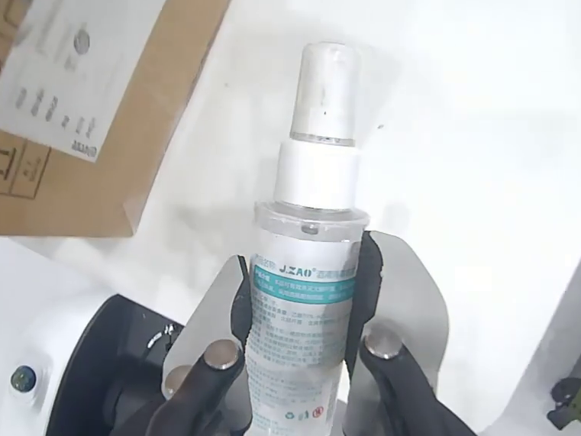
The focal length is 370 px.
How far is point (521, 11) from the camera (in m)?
0.238
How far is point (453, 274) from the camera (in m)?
0.260
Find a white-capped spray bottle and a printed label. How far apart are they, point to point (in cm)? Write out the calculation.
White-capped spray bottle: at (308, 235), depth ≈ 10.7 cm
Printed label: at (85, 30), depth ≈ 18.0 cm
Gap across the image ≈ 15.8 cm
Depth gap = 18.0 − 10.7 = 7.3 cm
Distance = √(gap across the image² + depth gap²) = √(15.8² + 7.3²) = 17.4 cm
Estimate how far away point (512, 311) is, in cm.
25.3
